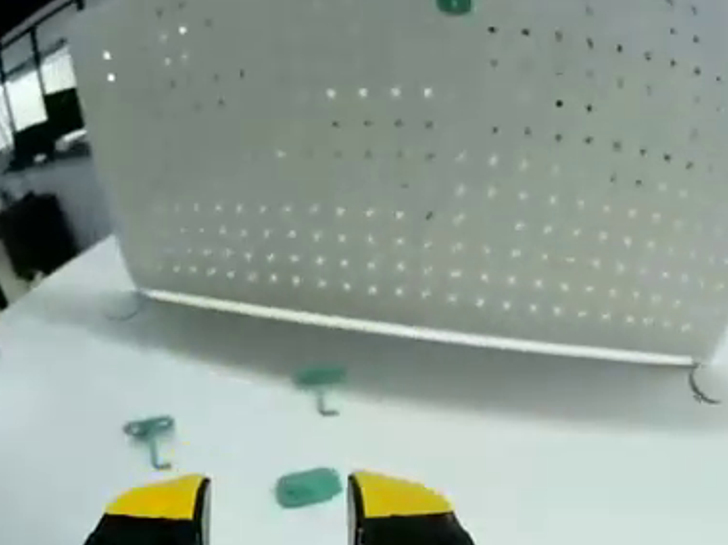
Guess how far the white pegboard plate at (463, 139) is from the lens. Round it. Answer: 30 centimetres
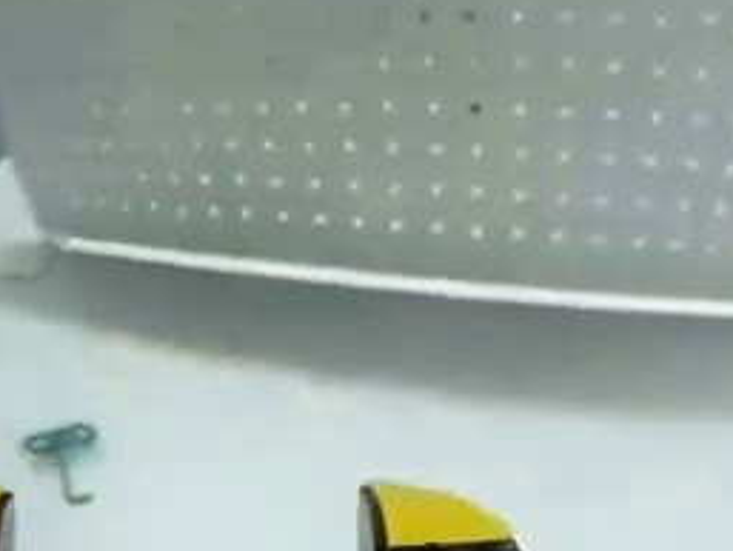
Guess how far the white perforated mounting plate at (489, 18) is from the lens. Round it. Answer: 29 centimetres
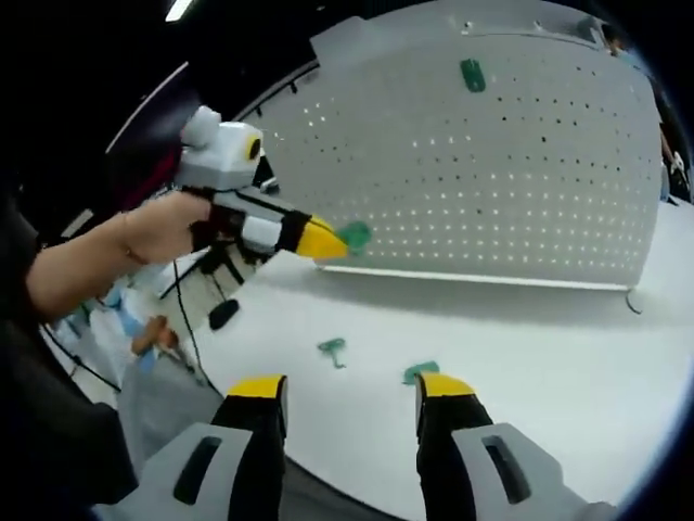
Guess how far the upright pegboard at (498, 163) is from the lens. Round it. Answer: 23 centimetres
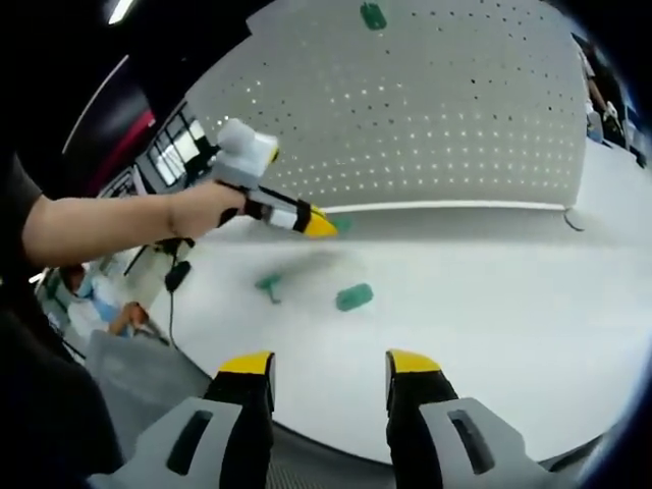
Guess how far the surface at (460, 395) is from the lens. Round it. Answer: 14 centimetres
